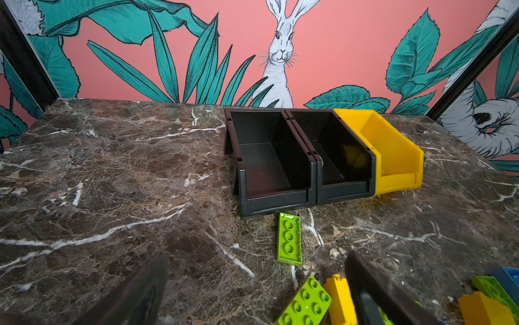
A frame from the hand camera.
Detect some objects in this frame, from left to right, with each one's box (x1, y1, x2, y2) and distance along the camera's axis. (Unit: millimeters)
black plastic bin: [224, 108, 317, 219], 357 mm
green toy brick: [274, 276, 332, 325], 205 mm
green toy brick: [277, 213, 302, 266], 251 mm
black plastic bin: [284, 109, 376, 205], 368 mm
yellow toy brick: [323, 274, 358, 325], 195 mm
yellow plastic bin: [334, 109, 424, 195], 384 mm

